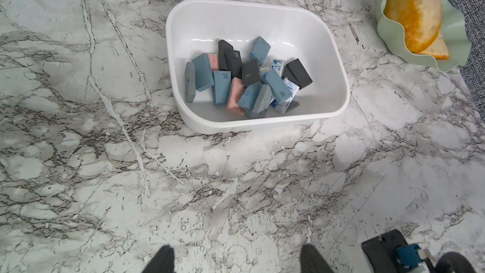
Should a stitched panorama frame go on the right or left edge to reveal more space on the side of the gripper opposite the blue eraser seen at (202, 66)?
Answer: right
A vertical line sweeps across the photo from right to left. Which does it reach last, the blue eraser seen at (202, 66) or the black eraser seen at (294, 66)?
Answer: the blue eraser
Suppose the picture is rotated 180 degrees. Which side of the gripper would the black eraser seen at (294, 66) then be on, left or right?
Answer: left
